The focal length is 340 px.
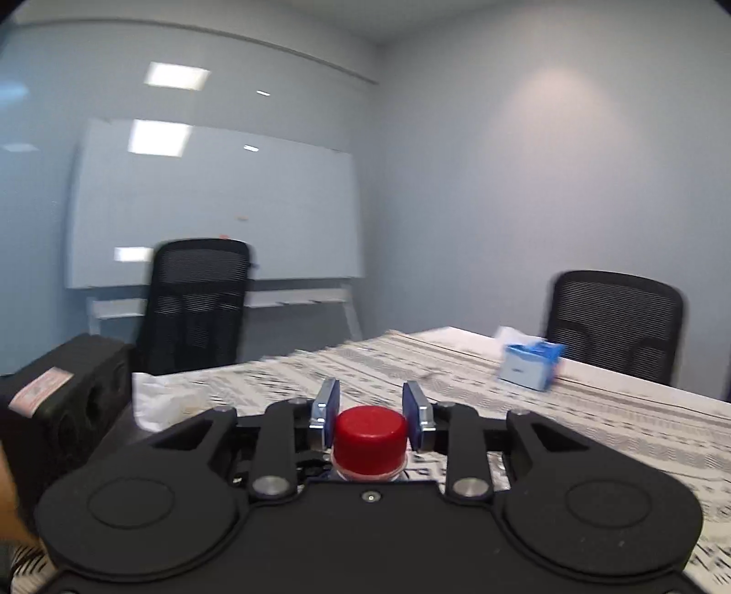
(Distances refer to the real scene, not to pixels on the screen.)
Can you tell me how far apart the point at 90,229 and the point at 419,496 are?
1833 mm

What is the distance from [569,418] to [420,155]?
6.471ft

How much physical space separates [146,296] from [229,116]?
1.365 meters

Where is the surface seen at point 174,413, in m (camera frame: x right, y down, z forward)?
(-0.264, 0.141, 0.386)

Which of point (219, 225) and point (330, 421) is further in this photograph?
point (219, 225)

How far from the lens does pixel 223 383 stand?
549mm

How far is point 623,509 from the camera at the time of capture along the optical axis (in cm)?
4.1

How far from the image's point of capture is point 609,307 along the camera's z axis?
0.808m

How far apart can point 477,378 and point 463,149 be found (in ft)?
5.348

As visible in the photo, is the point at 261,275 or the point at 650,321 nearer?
the point at 650,321

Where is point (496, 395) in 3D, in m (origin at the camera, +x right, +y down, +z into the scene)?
(0.227, 0.157, 0.575)

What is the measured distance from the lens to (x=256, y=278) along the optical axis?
180.8 cm

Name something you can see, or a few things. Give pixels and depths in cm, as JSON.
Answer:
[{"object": "whiteboard", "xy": [214, 205], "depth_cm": 163.6}, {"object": "red cap", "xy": [370, 436], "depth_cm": 10.5}]

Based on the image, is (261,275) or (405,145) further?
(405,145)

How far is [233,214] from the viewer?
1.712 metres

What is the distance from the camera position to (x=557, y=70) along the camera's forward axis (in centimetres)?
131.1

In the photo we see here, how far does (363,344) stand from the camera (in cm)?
84.1

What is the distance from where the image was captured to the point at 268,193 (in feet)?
6.050
